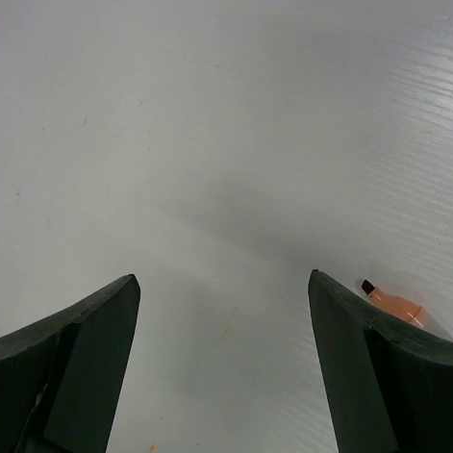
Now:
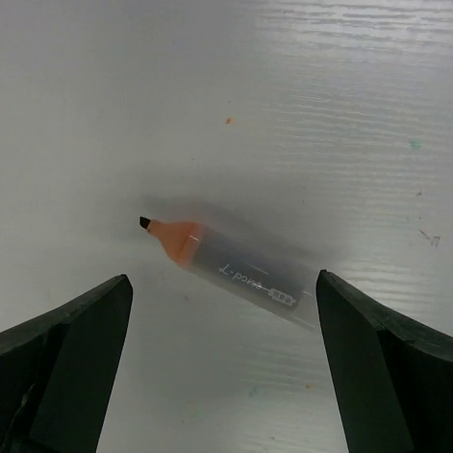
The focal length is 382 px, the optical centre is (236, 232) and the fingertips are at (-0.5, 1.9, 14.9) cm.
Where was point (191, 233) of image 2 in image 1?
[415, 316]
